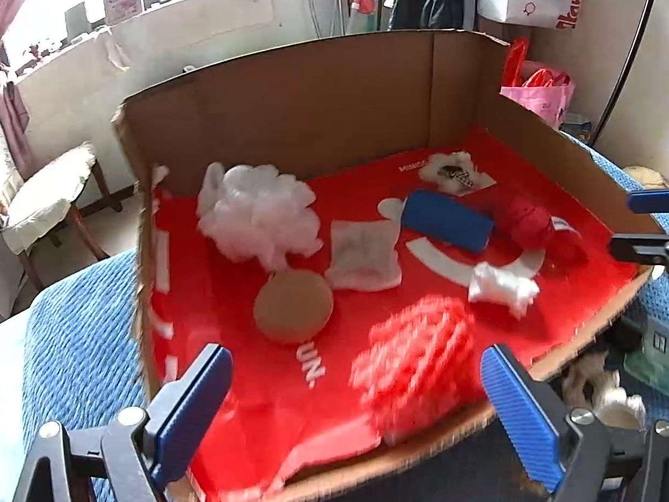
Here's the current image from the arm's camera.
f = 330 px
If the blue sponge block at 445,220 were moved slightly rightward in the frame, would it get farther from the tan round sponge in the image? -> Yes
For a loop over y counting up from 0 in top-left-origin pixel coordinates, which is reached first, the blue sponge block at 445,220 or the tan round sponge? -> The blue sponge block
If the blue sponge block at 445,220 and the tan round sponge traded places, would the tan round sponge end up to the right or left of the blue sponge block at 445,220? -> Right
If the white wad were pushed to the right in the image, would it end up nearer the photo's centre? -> No
